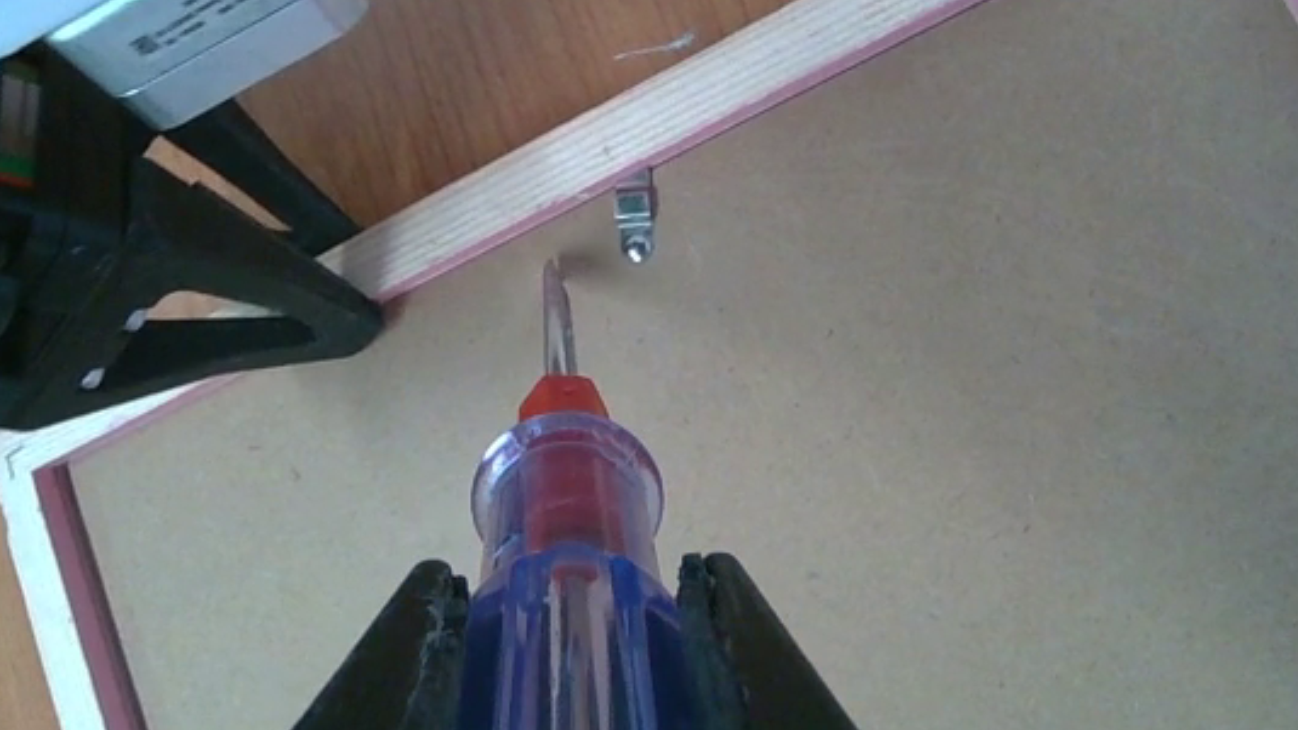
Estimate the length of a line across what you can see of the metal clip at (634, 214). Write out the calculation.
Actual span ≈ 2.0 cm
Edge pixels: (634, 175), (634, 263)
Apparent span = 263 - 175 = 88 px
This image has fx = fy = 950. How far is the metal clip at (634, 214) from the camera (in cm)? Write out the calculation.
Distance = focal length · actual span / apparent span = 950 · 2.0 / 88 = 21.6 cm
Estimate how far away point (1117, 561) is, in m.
0.182
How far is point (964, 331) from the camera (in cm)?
19.3
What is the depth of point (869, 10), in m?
0.196
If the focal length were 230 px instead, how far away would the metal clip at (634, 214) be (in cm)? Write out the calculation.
Distance = focal length · actual span / apparent span = 230 · 2.0 / 88 = 5.2 cm
